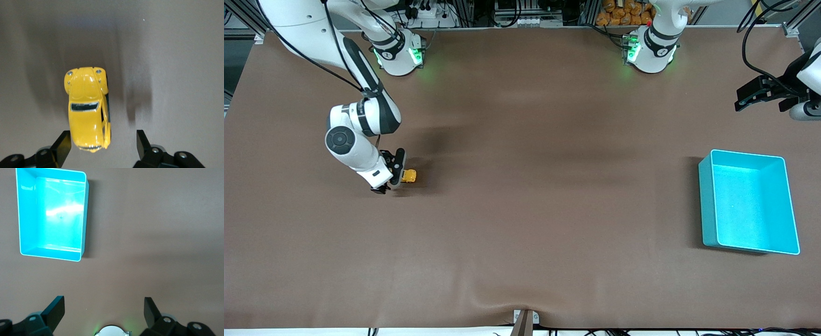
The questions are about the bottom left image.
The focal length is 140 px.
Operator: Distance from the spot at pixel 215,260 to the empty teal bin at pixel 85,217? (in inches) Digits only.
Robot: 24.5
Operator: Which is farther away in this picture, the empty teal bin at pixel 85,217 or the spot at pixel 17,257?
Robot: spot at pixel 17,257
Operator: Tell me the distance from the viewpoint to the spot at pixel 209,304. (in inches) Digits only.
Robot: 26.8
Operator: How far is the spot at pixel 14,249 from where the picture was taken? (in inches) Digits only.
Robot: 24.9
